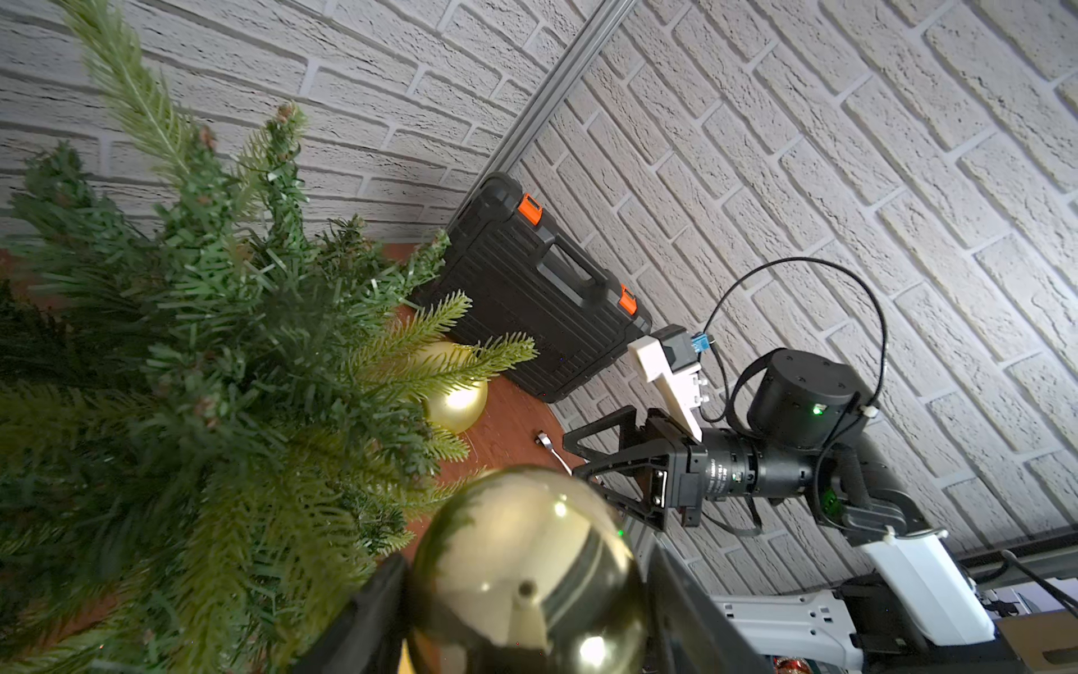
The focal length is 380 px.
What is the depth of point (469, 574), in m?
0.078
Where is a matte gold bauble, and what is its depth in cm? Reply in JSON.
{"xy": [455, 410], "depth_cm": 22.6}
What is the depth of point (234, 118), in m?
0.431
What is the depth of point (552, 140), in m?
0.749
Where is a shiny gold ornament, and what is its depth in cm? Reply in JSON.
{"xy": [525, 597], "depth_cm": 7.5}
